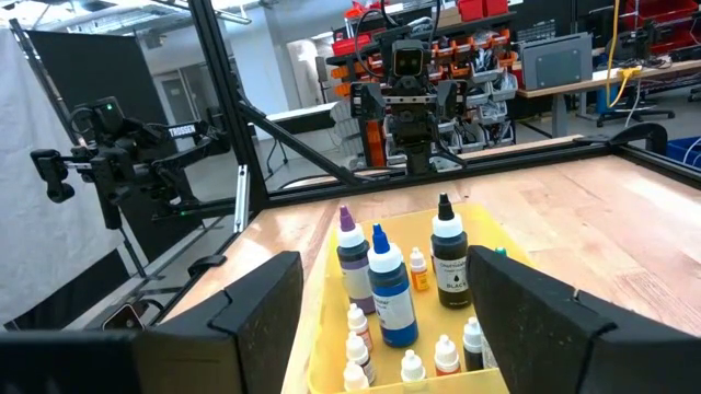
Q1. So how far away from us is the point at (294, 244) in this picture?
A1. It's roughly 57.8 centimeters from the lens.

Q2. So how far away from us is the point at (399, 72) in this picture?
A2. It's roughly 55.6 centimeters from the lens.

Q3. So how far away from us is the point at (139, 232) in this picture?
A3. It's roughly 267.2 centimeters from the lens.

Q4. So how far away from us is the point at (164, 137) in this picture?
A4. It's roughly 80.0 centimeters from the lens.

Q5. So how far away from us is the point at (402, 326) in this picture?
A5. It's roughly 31.3 centimeters from the lens.

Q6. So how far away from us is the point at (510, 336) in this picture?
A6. It's roughly 8.2 centimeters from the lens.

